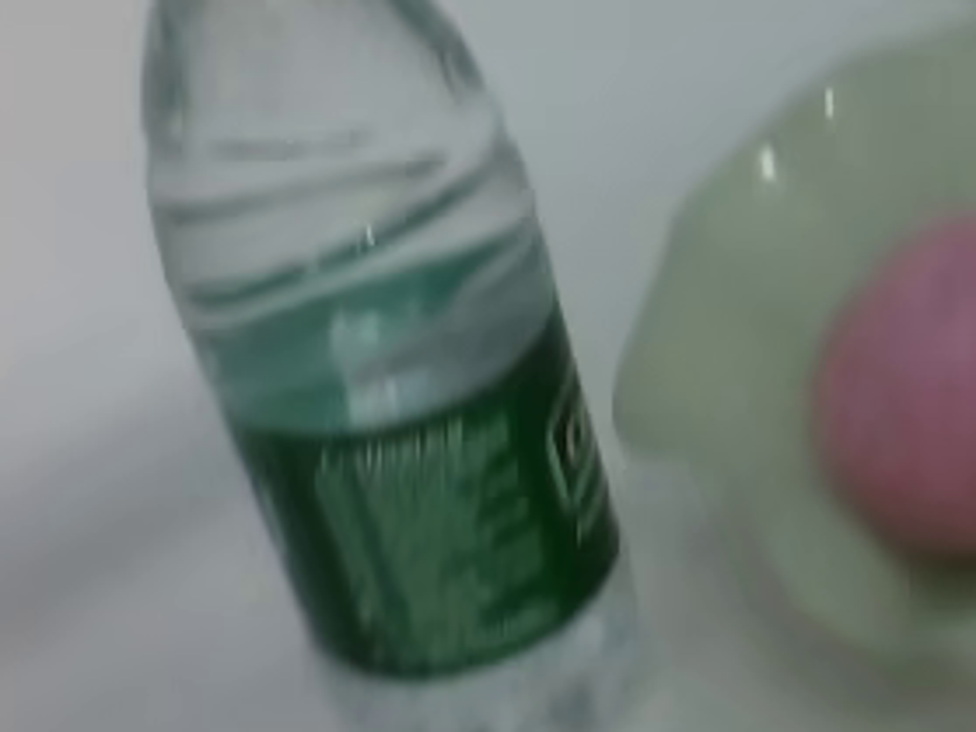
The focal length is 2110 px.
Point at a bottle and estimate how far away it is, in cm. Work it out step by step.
Location: (341, 190)
Edges: (217, 397), (558, 306)
Span in pixels = √((558 - 217)² + (397 - 306)²) = 353 px
Real span ≈ 5.7 cm
Distance from the camera = focal length · real span / span in pixels = 2110 · 5.7 / 353 = 34.1 cm
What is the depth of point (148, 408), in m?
0.50
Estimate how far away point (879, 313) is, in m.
0.36
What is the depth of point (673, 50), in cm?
60.7
